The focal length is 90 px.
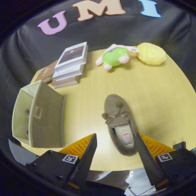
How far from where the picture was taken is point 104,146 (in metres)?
0.271

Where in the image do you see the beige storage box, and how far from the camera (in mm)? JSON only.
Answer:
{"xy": [46, 117], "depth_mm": 284}

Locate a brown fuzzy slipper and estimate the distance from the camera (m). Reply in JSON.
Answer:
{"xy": [118, 122], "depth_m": 0.228}

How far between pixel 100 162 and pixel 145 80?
0.446 metres

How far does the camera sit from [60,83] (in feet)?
1.472

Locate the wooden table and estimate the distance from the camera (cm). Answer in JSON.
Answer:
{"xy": [158, 103], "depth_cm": 29.2}

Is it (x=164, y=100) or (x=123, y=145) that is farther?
(x=164, y=100)

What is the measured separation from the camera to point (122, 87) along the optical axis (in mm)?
382

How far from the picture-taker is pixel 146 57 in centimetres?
37.0

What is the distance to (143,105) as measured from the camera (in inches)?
12.20

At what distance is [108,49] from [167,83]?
36.6cm

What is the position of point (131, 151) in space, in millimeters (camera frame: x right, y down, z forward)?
(81, 165, 188)

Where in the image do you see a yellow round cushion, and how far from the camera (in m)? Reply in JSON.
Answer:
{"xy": [151, 53], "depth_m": 0.345}

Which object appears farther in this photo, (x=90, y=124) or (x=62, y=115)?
(x=62, y=115)

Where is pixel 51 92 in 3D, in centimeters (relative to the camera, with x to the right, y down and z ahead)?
(-19.6, -2.9, 34.1)

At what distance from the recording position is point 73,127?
0.341m

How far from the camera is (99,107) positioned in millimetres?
359

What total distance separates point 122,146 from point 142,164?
0.129 metres

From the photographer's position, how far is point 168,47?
523mm

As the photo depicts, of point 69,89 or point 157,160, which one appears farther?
point 69,89

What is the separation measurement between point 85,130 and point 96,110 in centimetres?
10.2
